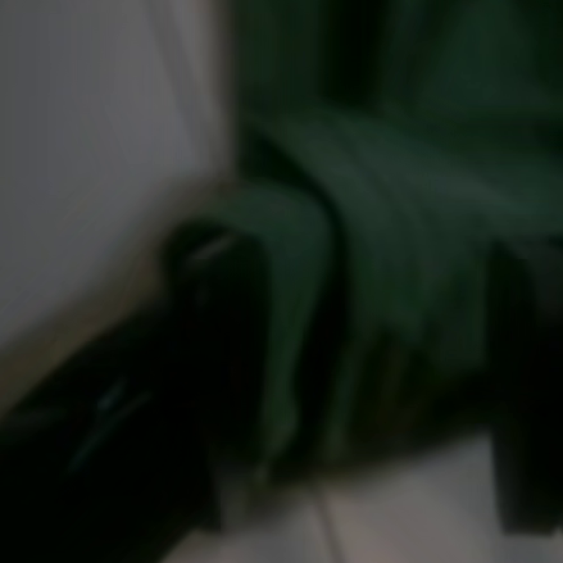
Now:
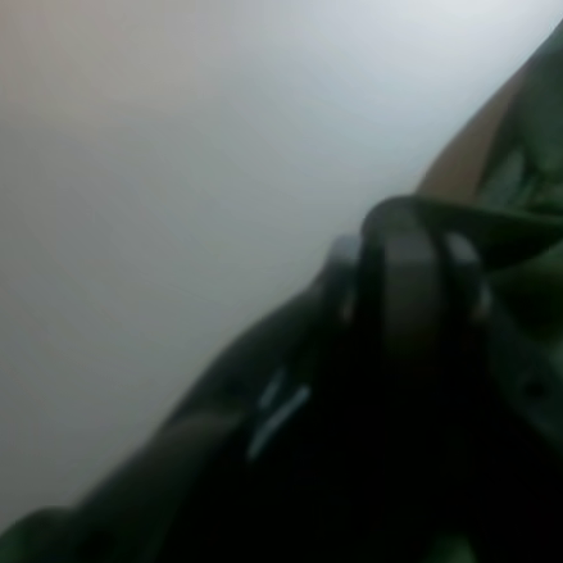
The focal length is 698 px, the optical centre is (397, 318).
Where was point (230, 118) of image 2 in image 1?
out of view
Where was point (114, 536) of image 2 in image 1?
on the gripper
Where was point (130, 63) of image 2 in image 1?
out of view
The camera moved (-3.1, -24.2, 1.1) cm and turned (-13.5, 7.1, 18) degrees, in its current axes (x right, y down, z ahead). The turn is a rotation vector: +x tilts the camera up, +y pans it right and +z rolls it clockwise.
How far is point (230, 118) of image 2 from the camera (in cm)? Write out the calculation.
In image 1: out of view, so can't triangulate
Depth ≈ 18.0 cm
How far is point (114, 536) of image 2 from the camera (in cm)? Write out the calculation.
In image 1: it moves with the camera, so can't triangulate
Depth ≈ 6.3 cm
